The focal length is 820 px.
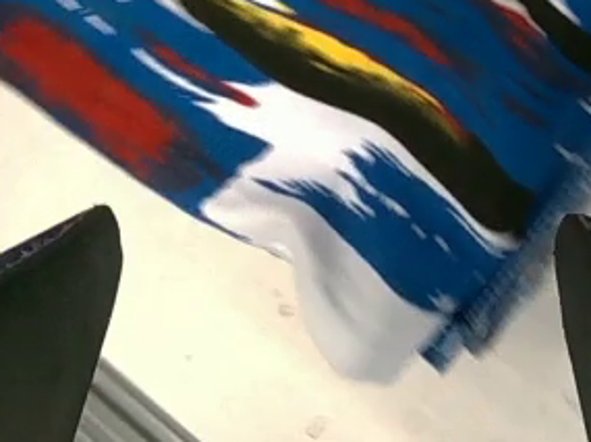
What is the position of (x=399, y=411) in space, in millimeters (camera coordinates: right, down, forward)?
(40, 71, 310)

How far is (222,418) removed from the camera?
0.37 metres

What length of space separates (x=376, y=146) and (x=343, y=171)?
15 mm

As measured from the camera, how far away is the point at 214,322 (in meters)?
0.35

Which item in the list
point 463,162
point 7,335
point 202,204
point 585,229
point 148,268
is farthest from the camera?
point 148,268

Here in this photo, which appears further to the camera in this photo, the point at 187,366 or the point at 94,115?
the point at 187,366

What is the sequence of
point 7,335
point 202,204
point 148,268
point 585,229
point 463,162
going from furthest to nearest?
point 148,268, point 202,204, point 463,162, point 585,229, point 7,335

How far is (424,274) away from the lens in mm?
221

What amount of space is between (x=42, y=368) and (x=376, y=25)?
0.13 meters

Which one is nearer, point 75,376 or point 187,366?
point 75,376

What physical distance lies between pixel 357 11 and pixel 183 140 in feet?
0.27

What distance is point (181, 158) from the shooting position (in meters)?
0.27

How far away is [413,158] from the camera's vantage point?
219 mm

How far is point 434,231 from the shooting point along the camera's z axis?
0.22m

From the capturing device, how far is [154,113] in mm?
273

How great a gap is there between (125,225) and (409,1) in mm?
200

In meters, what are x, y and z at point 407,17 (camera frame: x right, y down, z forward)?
(0.029, -0.052, 0.202)

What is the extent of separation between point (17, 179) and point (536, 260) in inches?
10.17

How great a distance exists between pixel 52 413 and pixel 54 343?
0.41 inches

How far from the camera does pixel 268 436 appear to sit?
0.36 m

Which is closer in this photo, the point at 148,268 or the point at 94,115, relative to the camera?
the point at 94,115

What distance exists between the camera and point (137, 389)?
1.326 feet

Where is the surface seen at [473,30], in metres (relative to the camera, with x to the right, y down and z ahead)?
(0.043, -0.046, 0.191)
